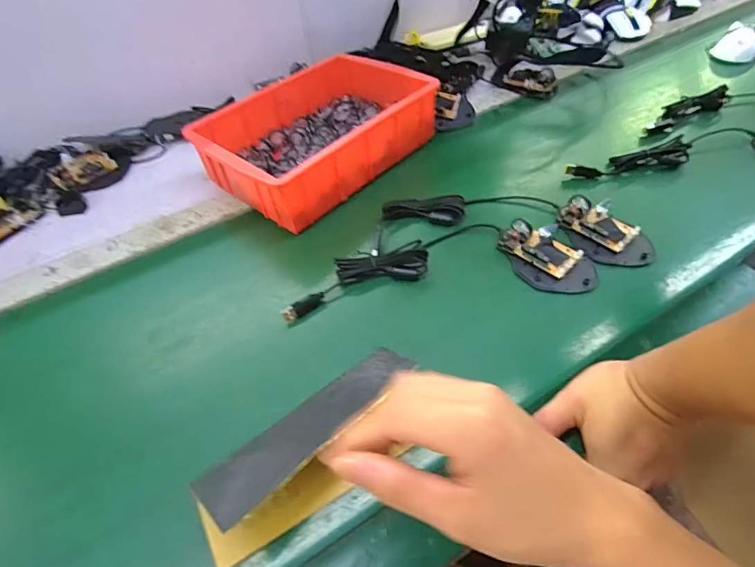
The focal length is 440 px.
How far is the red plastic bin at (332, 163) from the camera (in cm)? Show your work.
Edges: (222, 189), (438, 82)
Real span ≈ 32.9 cm
Span in the image = √((438 - 222)² + (189 - 82)²) = 241 px
Depth = focal length · real span / span in the image = 440 · 32.9 / 241 = 60.1 cm
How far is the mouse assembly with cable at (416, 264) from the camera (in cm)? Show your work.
Edges: (289, 305), (587, 258)
Real span ≈ 32.6 cm
Span in the image = √((587 - 289)² + (305 - 258)²) = 302 px
Depth = focal length · real span / span in the image = 440 · 32.6 / 302 = 47.5 cm
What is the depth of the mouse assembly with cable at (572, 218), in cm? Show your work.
Edges: (385, 203), (654, 255)
Real span ≈ 32.3 cm
Span in the image = √((654 - 385)² + (255 - 203)²) = 274 px
Depth = focal length · real span / span in the image = 440 · 32.3 / 274 = 51.9 cm
